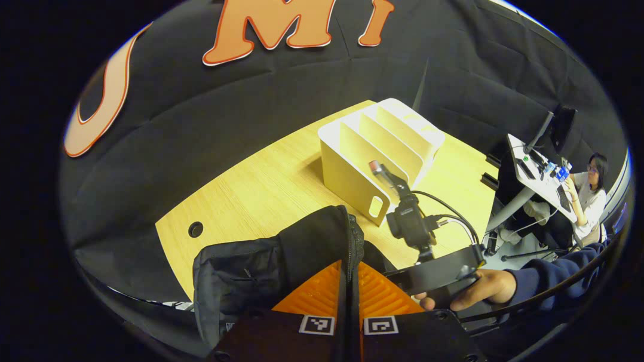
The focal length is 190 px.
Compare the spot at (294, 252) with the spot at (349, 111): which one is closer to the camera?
the spot at (294, 252)

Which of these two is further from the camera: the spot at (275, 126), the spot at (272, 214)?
the spot at (275, 126)

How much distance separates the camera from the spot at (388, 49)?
about 55.0 cm

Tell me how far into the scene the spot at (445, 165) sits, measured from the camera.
about 59.2 cm

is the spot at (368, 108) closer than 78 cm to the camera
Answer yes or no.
yes

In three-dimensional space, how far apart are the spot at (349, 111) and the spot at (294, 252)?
about 70.9 cm

